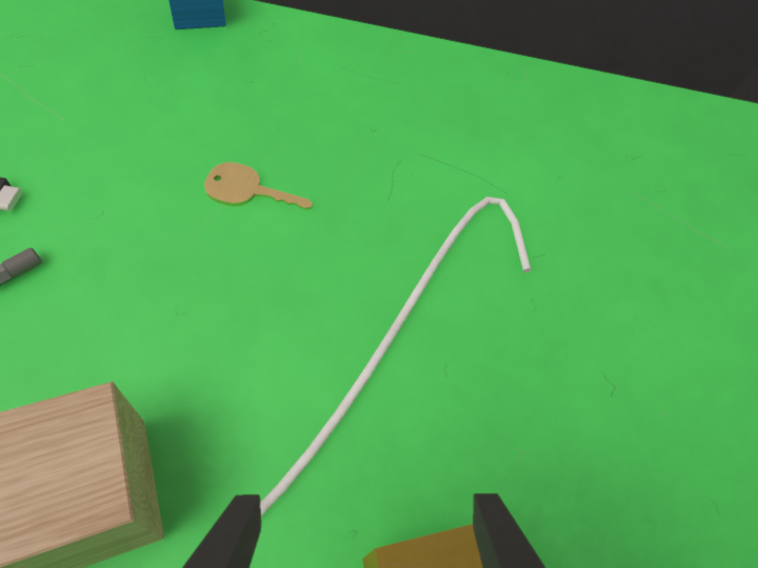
Where do I need to move, side to side and up and down, to be pointing at the key in mm? Leave out the unit. Positive means left and down.
[+67, -68]
Where do I need to move, side to side and up and down, to be pointing at pixel (433, 320) in mm? Leave out the unit. Positive means left and down.
[-28, -6]
Where do I need to move, side to side and up and down, to be pointing at pixel (699, 137) in mm? Leave out the unit. Use signs: + is left and down.
[-211, -101]
Where do I need to move, side to side and up and down, to be pointing at pixel (727, 527) in mm? Leave out the unit. Positive means left and down.
[-148, +72]
